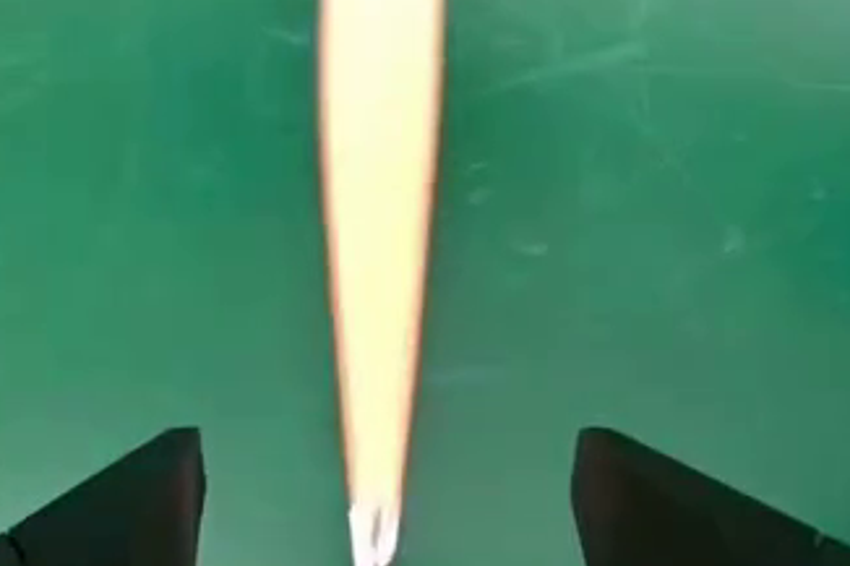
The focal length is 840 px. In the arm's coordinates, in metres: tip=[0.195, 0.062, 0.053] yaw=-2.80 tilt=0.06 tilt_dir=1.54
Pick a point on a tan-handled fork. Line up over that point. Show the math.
Tan-handled fork: pixel (381, 191)
Where the gripper would land: (368, 300)
Gap right in the image ≈ 0.001 m
Gap up in the image ≈ 0.022 m
Image right, in the arm's axes = (cos(yaw), sin(yaw)) = (cos(-2.80), sin(-2.80)) = (-0.942, -0.335)
Image up, in the arm's axes = (-sin(yaw), cos(yaw)) = (0.335, -0.942)
Move = gap right × image right + gap up × image up = 0.001 × (-0.942, -0.335) + 0.022 × (0.335, -0.942) = (0.006, -0.021) m
New position = tip + move = (0.195, 0.062) + (0.006, -0.021) = (0.201, 0.041) m
Distance to move = √(0.006² + (-0.021)²) = 0.022 m
Lined up to begin with (within 0.02 m)? 0.022 ≥ 0.02, so no
